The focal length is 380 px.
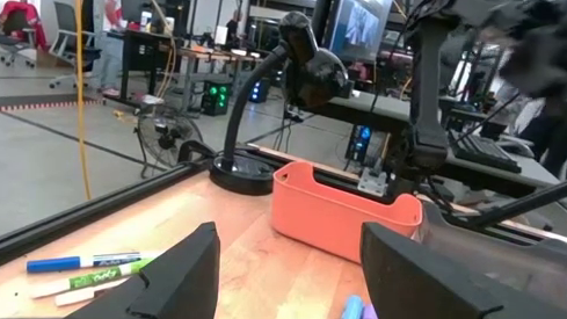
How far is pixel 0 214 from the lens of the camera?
1.86 metres

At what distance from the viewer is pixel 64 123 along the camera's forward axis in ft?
11.64

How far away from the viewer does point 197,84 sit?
5.24 meters

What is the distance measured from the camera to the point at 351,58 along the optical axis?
137.5 cm

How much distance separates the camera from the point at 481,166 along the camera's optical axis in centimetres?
105.3

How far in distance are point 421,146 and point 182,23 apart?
478.4 cm

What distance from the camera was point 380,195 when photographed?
29.22 inches

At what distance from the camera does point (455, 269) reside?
7.7cm

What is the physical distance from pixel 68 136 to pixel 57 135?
0.10m

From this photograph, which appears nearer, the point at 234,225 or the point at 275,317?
the point at 275,317

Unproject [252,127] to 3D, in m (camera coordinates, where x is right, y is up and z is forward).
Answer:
(-0.405, 0.406, 4.739)

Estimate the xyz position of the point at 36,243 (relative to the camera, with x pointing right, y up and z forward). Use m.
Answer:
(-0.262, -0.088, 0.372)

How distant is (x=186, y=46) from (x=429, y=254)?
193.18 inches

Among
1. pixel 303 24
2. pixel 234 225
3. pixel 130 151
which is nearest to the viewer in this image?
pixel 234 225

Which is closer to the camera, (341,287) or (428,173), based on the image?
(341,287)

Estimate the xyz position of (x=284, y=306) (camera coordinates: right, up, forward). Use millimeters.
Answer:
(1, -154, 388)

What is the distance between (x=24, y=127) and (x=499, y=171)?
11.888ft

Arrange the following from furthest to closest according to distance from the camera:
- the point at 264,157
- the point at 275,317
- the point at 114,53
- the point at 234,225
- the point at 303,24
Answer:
1. the point at 114,53
2. the point at 264,157
3. the point at 303,24
4. the point at 234,225
5. the point at 275,317

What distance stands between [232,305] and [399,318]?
0.31m

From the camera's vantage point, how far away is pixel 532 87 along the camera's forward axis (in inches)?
16.38

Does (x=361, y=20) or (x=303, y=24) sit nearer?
(x=303, y=24)

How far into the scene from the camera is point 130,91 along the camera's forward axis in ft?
16.05

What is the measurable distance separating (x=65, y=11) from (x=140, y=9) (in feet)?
4.36
